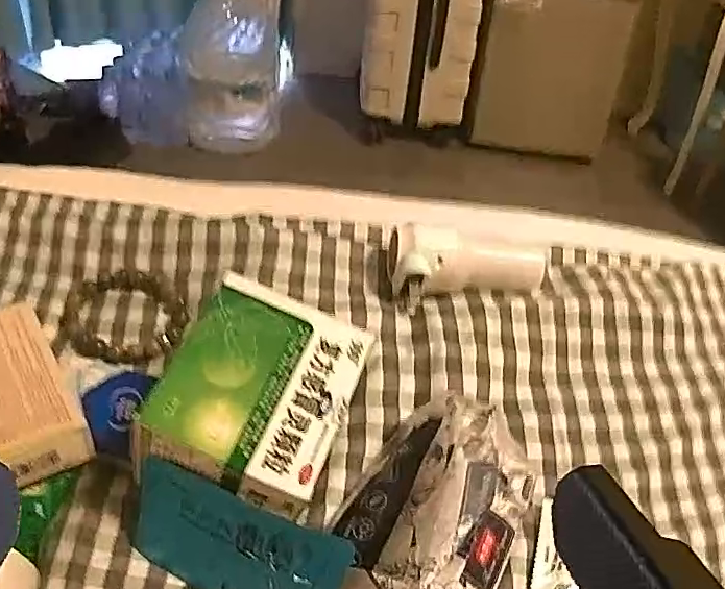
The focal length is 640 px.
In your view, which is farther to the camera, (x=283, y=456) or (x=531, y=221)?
(x=531, y=221)

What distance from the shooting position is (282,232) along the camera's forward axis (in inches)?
16.17

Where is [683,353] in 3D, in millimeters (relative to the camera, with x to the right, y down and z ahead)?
(221, 41, 400)

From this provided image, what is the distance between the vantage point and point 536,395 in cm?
37.0

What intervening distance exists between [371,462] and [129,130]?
1.502 meters

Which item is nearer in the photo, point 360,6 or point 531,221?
point 531,221

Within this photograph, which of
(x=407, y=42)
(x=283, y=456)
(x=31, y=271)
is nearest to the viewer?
(x=283, y=456)

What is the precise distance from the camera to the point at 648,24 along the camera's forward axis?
177.8cm

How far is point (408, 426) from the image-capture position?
0.331 m

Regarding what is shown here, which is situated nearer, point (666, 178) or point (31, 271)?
point (31, 271)

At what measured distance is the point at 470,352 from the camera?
372mm

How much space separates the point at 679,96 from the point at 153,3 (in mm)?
1735

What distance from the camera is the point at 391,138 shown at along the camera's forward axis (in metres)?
1.775

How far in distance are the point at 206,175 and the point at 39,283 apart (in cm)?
120.7

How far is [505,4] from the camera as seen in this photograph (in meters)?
1.463

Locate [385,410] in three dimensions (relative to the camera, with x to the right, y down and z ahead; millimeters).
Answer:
(13, 63, 350)

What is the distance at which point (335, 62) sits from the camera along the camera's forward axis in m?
1.993

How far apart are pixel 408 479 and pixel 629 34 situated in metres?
1.598

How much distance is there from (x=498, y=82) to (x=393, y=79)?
27.9 cm

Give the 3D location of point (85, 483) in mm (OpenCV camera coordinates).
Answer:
(-140, 98, 297)

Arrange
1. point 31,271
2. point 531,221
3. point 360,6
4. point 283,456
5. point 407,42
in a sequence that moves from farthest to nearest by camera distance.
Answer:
point 360,6
point 407,42
point 531,221
point 31,271
point 283,456

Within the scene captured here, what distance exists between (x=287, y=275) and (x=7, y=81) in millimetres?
1668

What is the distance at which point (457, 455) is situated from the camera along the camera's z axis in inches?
11.61
